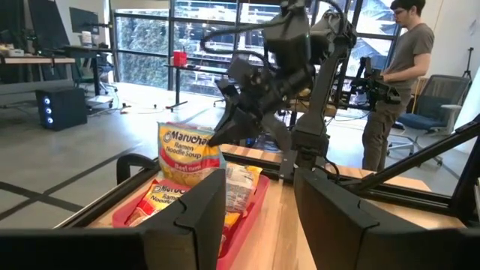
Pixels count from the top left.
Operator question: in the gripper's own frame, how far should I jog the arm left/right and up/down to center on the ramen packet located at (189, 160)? 3.9 inches to the left, 4.7 inches down
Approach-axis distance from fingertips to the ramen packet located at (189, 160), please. 10.7 inches
